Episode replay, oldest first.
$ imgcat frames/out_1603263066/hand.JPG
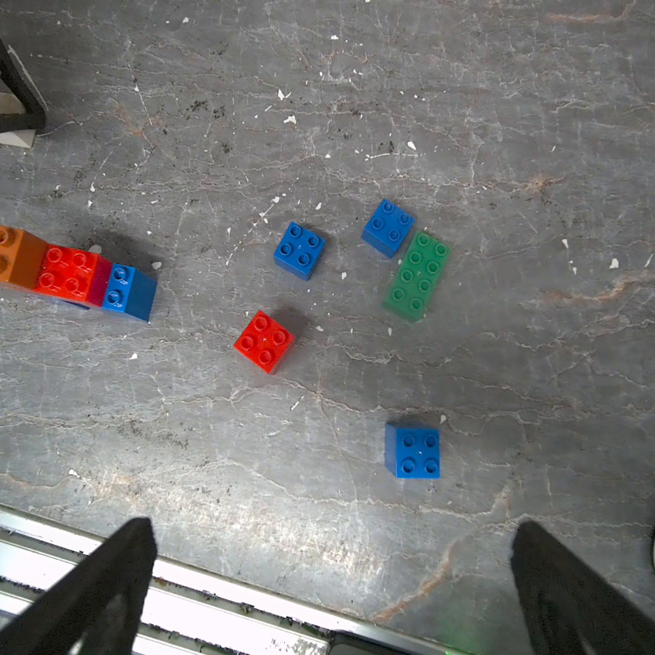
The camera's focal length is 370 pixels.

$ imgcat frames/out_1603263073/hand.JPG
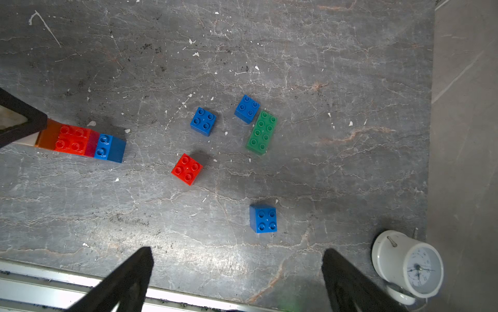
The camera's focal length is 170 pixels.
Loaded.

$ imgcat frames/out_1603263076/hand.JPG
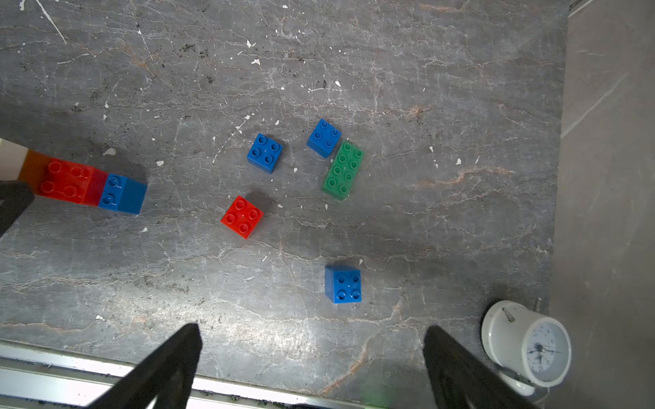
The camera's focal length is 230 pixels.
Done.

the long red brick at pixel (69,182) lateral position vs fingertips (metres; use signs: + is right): -0.211
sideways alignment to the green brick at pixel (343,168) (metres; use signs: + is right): +0.032
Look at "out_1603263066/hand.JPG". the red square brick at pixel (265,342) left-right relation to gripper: left
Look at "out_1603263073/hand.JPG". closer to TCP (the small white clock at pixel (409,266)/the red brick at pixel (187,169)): red brick
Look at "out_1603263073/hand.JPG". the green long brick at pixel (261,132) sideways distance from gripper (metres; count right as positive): +0.034
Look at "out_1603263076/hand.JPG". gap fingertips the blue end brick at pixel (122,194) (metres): 0.231
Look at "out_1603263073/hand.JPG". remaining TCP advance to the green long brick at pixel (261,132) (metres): 0.213
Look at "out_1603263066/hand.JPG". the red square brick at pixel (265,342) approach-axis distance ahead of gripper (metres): 0.169
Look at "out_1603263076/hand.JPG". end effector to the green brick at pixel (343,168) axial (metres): 0.212
